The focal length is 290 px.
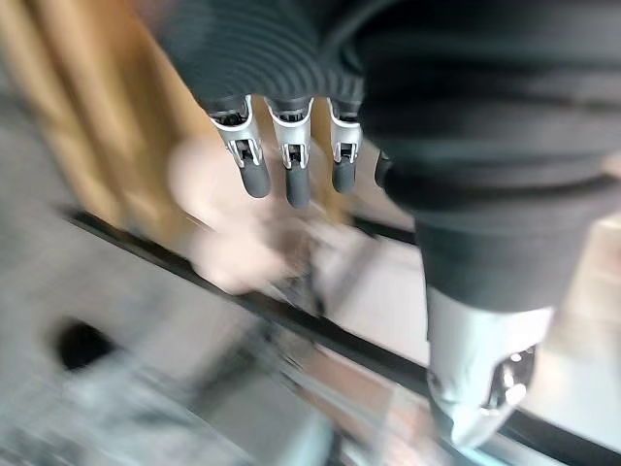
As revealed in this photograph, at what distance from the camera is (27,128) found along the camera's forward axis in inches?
20.65

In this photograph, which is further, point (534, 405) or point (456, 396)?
point (534, 405)

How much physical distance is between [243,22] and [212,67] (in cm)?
1.6

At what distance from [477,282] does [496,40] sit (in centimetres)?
4.0

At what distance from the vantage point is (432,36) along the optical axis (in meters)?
0.044

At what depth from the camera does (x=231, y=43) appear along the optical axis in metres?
0.060

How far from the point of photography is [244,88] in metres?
0.074

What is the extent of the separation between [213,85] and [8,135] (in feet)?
2.263

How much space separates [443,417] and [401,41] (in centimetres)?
9.3

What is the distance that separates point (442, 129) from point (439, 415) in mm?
79

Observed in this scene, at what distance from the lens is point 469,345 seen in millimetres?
67

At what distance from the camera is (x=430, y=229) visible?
61 mm

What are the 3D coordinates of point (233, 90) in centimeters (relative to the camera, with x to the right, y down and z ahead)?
(-2.2, -3.8, 7.5)

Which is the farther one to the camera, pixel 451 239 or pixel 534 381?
pixel 534 381

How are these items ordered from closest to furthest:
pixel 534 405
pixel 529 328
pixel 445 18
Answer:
pixel 445 18 → pixel 529 328 → pixel 534 405

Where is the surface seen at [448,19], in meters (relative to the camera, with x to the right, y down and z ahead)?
(0.018, -0.031, 0.041)

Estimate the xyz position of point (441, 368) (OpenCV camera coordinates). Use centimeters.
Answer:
(3.2, 3.3, 7.7)

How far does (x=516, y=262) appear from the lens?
53 mm

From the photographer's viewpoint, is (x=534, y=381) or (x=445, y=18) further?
(x=534, y=381)

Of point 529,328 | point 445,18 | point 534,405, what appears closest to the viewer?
point 445,18

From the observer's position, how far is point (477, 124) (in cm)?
4.5

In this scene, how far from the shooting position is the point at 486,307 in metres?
0.060
